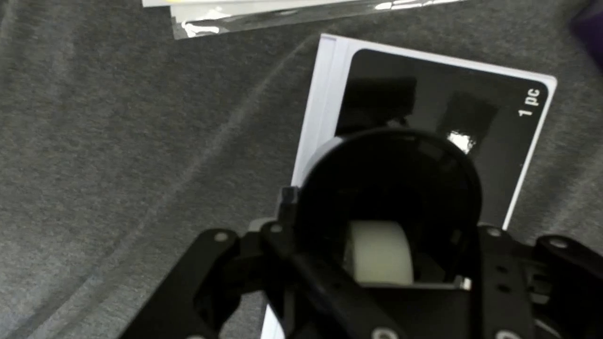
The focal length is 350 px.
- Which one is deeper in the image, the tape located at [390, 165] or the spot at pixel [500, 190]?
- the spot at pixel [500, 190]
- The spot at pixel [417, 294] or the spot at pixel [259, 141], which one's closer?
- the spot at pixel [417, 294]
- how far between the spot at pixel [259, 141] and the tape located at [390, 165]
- 105 mm
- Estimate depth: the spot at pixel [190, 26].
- 205 mm
